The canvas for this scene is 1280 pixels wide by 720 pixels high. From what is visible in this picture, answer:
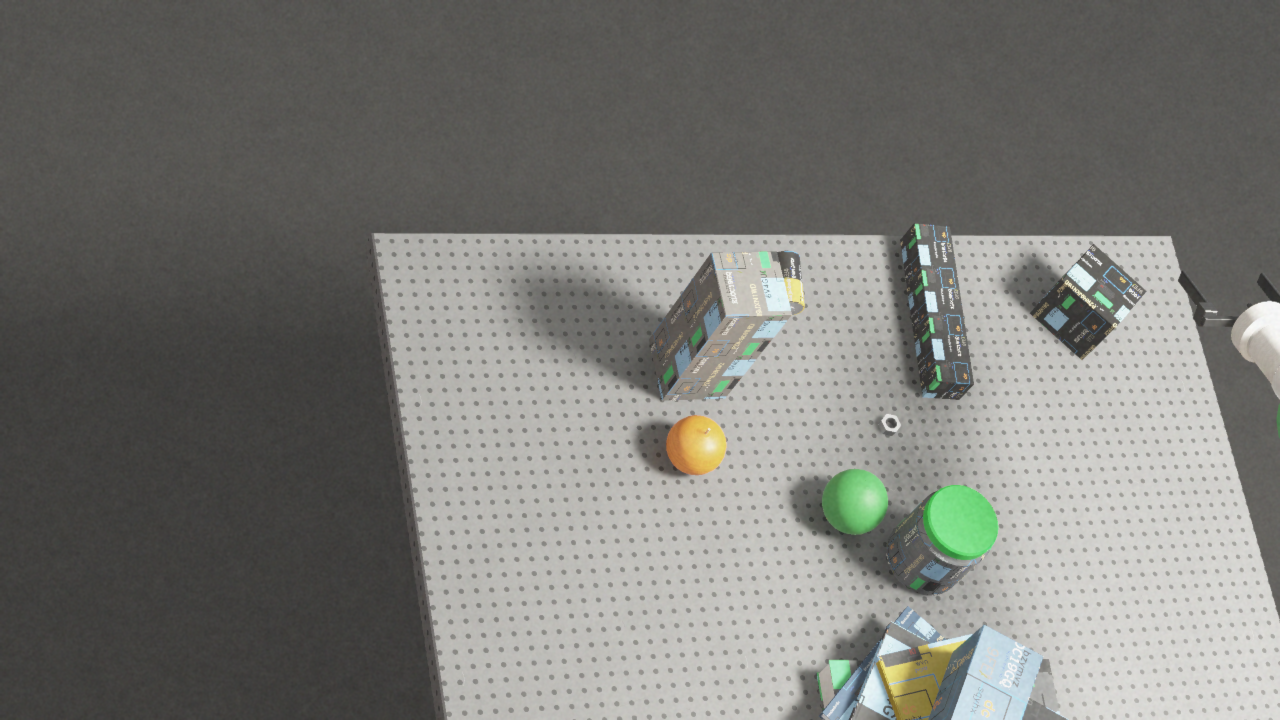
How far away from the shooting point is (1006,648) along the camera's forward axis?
269.6 centimetres

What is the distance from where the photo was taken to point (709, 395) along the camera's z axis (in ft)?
9.434

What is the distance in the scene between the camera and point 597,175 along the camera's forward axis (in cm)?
408.4

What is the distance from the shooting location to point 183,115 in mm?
3904

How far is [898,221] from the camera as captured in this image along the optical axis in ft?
13.858

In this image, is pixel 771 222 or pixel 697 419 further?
pixel 771 222

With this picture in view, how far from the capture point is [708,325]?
9.010ft

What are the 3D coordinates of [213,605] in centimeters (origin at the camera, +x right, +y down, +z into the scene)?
(-54.5, 31.4, 359.1)

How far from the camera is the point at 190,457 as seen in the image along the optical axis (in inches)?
144.64

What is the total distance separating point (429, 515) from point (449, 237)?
12.35 inches

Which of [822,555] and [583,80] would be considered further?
[583,80]

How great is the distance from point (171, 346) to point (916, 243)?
1175mm

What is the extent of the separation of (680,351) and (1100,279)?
50.3 cm

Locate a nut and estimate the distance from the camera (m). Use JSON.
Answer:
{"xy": [886, 428], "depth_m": 2.927}

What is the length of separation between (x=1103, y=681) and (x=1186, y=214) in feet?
5.485

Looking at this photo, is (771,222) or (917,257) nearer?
(917,257)

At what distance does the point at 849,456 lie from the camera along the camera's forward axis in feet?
9.542

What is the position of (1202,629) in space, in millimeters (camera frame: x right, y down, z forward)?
(591, 283, 2954)
